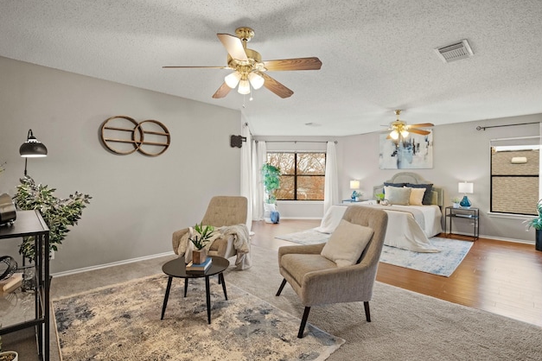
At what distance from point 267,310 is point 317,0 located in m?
2.56

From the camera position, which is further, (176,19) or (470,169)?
(470,169)

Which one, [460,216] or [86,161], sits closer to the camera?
[86,161]

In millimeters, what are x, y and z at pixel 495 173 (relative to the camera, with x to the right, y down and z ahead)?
(4610, -149, 5745)

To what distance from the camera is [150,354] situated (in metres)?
1.91

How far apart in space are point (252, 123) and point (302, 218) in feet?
10.8

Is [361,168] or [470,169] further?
[361,168]

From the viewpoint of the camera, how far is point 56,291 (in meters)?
2.91

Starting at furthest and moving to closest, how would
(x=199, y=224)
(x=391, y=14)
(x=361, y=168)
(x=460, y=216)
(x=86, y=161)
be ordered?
1. (x=361, y=168)
2. (x=460, y=216)
3. (x=199, y=224)
4. (x=86, y=161)
5. (x=391, y=14)

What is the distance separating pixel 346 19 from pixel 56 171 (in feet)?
11.6

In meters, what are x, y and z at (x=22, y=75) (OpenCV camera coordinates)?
(-2.75, -1.16, 3.09)

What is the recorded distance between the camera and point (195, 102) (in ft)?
15.0

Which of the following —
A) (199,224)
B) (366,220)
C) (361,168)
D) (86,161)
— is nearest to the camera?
(366,220)

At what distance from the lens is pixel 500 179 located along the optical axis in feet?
18.7

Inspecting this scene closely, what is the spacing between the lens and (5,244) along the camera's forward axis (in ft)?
9.89

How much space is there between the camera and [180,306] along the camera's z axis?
2619mm

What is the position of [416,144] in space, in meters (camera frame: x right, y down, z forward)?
(3.49, -0.86, 6.72)

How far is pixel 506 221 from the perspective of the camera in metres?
5.55

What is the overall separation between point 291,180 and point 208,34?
6215 mm

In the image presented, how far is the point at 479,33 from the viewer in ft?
7.85

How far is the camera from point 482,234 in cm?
583

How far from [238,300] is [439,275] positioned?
258 centimetres

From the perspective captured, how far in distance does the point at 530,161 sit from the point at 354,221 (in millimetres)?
5098
